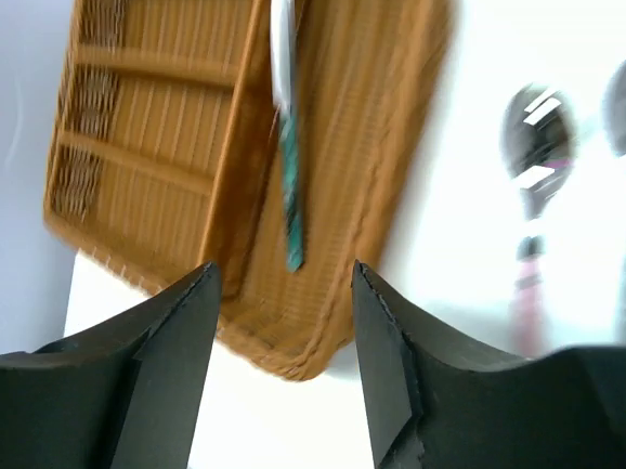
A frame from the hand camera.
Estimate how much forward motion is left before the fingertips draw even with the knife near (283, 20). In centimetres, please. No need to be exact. 21
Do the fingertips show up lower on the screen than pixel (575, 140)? yes
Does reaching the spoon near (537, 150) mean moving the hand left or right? right
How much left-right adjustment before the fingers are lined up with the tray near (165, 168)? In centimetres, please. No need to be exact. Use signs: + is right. -11
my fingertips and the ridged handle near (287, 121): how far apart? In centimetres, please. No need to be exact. 18
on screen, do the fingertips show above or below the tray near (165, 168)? below
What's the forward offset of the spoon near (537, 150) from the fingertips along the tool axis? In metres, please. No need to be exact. 0.10
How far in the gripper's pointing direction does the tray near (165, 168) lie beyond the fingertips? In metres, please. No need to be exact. 0.19
